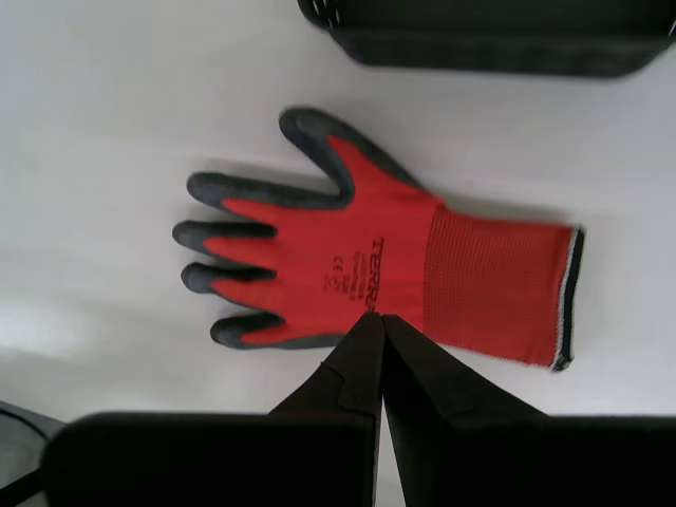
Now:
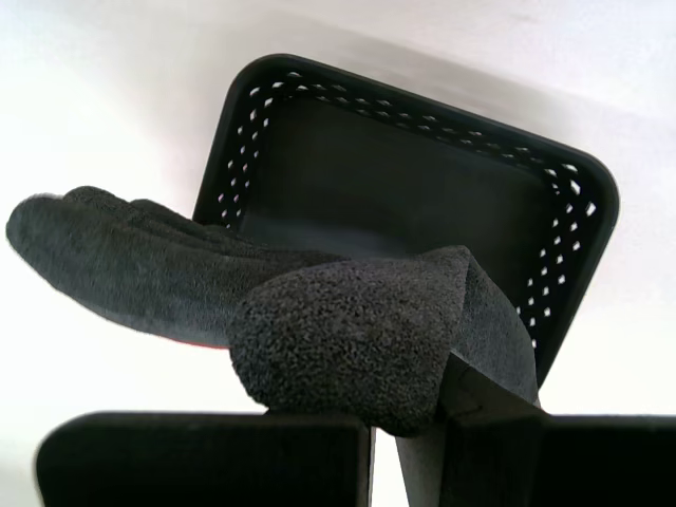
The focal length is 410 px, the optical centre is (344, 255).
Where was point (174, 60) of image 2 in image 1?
out of view
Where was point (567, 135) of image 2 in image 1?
out of view
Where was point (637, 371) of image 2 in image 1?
out of view
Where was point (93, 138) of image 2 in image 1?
out of view
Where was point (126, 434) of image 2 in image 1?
on the gripper
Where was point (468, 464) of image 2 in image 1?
on the gripper
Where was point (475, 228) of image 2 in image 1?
out of view
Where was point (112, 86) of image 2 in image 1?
out of view
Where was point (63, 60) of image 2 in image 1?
out of view
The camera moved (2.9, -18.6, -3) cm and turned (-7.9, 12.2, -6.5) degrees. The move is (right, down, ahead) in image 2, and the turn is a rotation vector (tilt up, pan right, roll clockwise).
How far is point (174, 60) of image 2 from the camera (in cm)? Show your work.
Match in image 1: out of view, so can't triangulate
Depth ~ 24.2 cm
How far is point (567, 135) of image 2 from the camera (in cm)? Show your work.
Match in image 1: out of view, so can't triangulate
Depth ~ 22.6 cm
